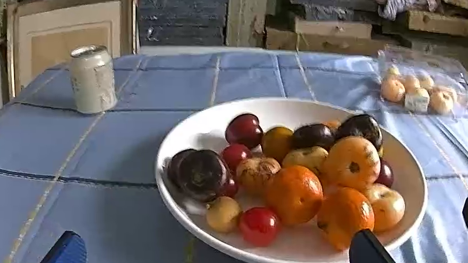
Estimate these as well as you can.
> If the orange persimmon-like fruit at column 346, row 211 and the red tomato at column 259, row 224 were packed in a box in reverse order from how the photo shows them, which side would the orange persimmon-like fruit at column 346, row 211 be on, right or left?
left
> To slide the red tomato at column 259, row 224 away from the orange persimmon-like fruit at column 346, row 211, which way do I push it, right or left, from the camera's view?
left
